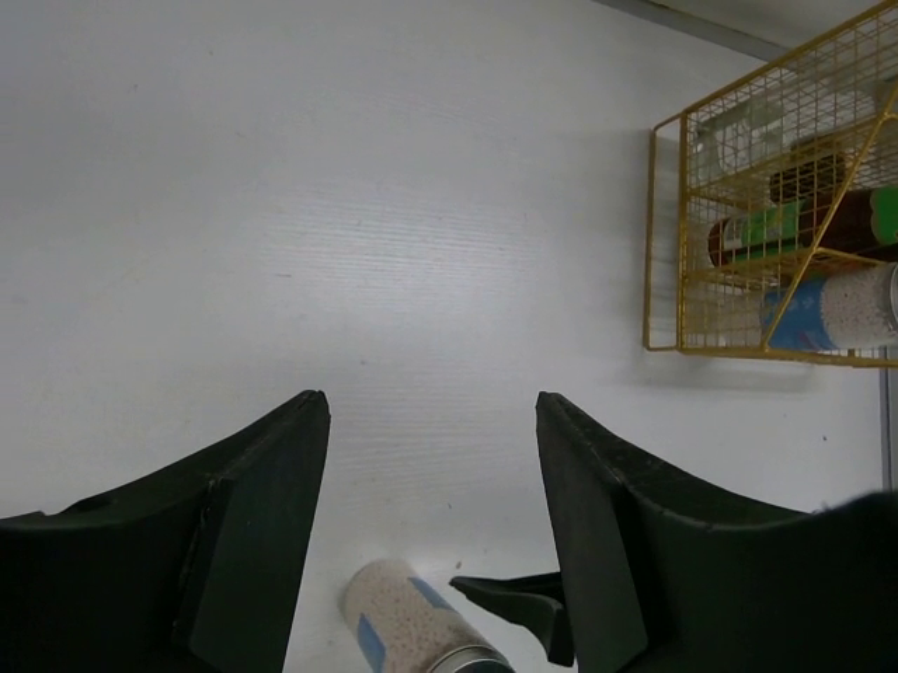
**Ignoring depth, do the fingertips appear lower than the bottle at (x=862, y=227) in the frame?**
yes

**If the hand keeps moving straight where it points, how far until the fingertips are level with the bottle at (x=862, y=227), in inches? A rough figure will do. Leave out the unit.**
9

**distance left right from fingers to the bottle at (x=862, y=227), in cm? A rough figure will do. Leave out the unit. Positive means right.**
+30

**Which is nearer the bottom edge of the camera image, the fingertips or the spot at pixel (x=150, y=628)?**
the spot at pixel (x=150, y=628)

